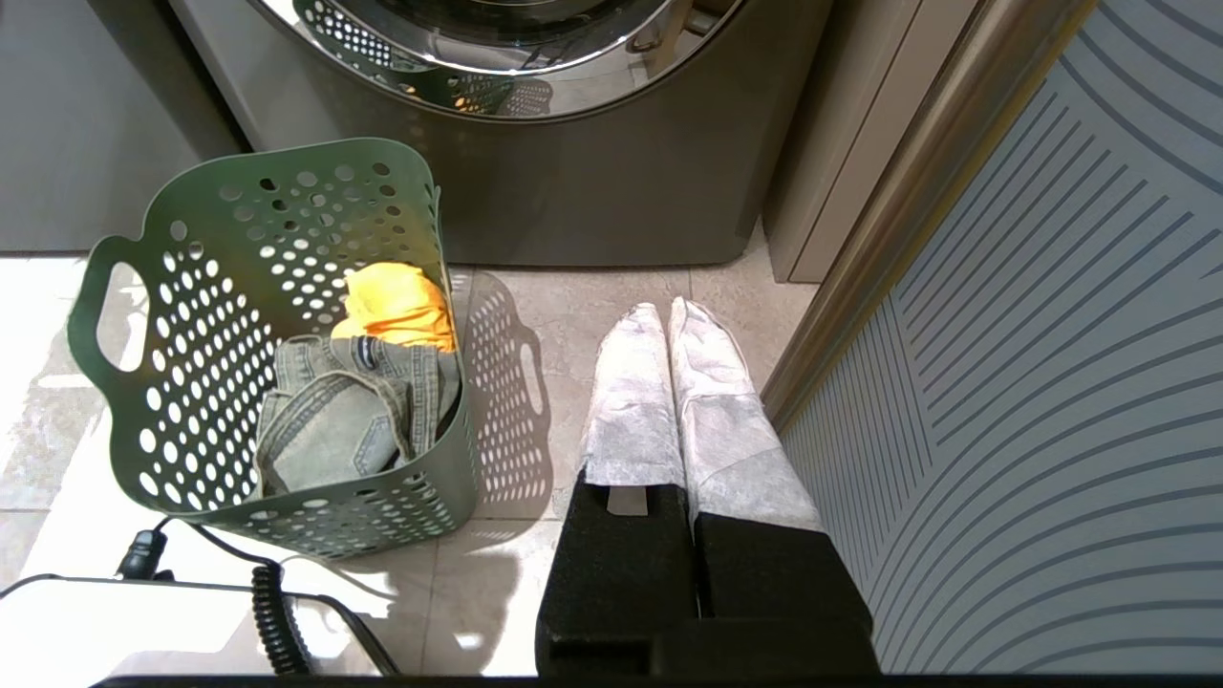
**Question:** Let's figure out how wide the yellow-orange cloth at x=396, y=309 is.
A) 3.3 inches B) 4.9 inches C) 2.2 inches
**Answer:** B

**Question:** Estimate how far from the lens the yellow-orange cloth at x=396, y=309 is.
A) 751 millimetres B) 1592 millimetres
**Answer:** A

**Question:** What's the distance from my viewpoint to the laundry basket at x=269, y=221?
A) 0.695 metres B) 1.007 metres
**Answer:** A

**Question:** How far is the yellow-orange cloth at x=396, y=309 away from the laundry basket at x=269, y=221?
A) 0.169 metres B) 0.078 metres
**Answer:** A

